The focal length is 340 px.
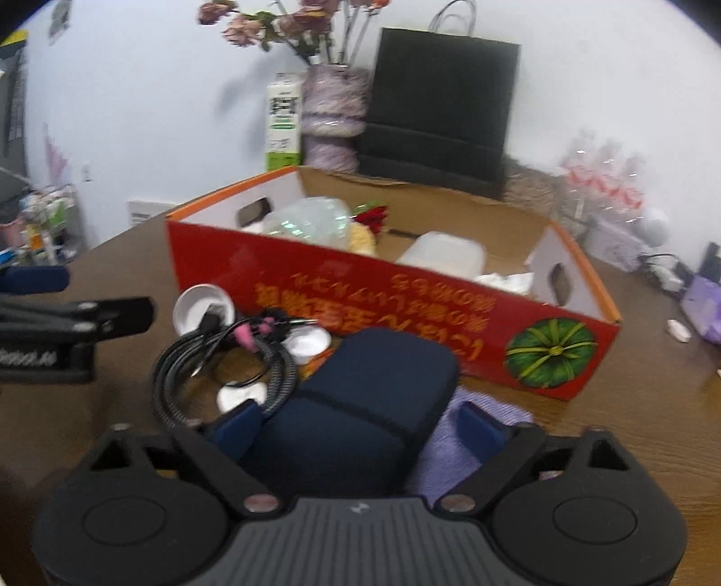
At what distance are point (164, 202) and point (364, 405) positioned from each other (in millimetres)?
1140

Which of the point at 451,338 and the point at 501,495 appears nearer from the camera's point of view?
the point at 501,495

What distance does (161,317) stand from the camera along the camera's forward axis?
0.238 metres

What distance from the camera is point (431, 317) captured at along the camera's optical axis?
0.195 meters

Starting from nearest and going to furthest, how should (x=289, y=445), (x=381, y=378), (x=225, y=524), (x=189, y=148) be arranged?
1. (x=225, y=524)
2. (x=289, y=445)
3. (x=381, y=378)
4. (x=189, y=148)

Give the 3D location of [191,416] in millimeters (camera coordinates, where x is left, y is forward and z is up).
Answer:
(97, 169, -52)

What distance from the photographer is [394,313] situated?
0.660ft

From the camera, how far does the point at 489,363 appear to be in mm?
203

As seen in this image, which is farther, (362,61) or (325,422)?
(362,61)

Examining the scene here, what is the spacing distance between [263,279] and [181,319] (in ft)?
0.208

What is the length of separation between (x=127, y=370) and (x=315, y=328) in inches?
5.41

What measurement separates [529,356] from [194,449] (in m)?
0.187

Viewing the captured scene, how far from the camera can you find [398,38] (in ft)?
1.378

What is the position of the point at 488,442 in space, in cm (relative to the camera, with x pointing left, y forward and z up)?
(-4.5, 10.7, -4.1)

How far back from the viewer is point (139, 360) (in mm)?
197

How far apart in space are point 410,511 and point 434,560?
1.3 cm

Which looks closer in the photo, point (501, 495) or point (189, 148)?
point (501, 495)

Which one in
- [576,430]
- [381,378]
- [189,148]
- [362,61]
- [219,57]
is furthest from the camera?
[189,148]

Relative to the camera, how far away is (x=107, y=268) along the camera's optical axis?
294 millimetres

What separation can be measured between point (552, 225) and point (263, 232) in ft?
1.011

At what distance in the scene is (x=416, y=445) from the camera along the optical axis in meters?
0.134

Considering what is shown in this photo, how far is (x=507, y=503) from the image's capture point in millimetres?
53

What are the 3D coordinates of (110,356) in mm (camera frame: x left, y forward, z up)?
(185, 196, -23)
